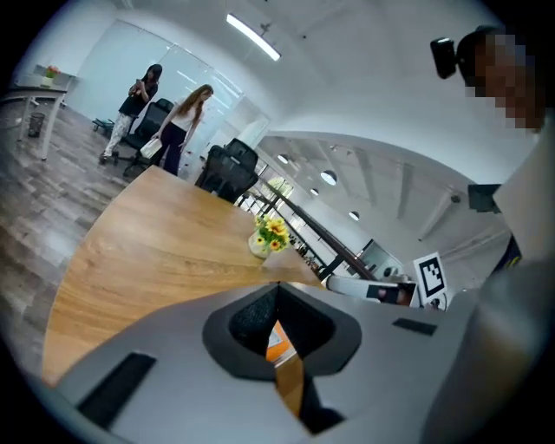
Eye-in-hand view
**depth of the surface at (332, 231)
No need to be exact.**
6.05 meters

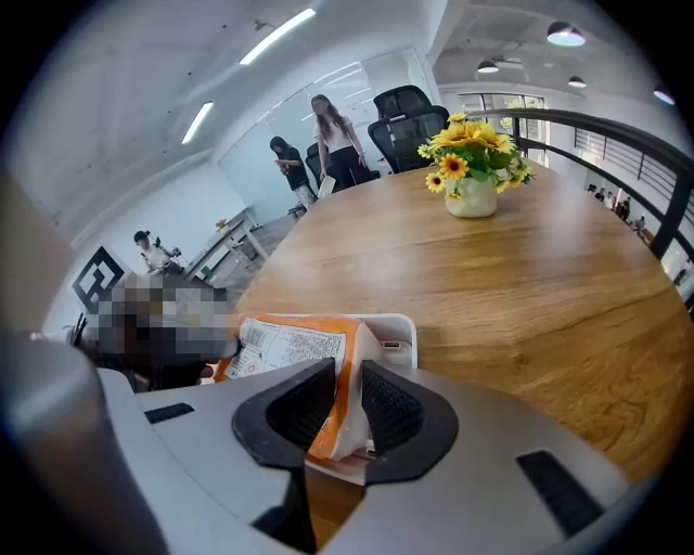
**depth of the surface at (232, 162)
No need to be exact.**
3.14 meters

